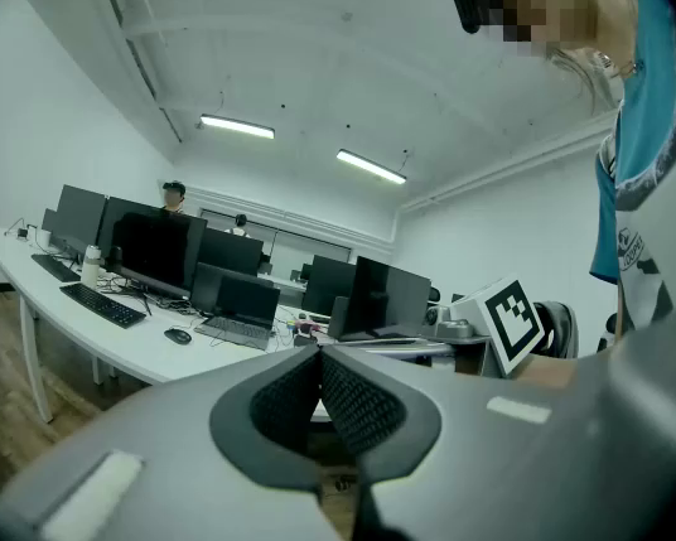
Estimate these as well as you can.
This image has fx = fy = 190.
### Give the depth of point column 332, row 217 relative to the camera. I need it in metres. Tell me briefly.
Approximately 3.67 meters.

### Say how far point column 208, row 178 is from point column 384, row 100. I need it in metres. Answer in a sentence.
The distance is about 3.33 meters.

### Calculate the distance from point column 444, row 96 to point column 283, row 196. I need it in metres. Answer in a sentence.
It comes to 3.01 meters.

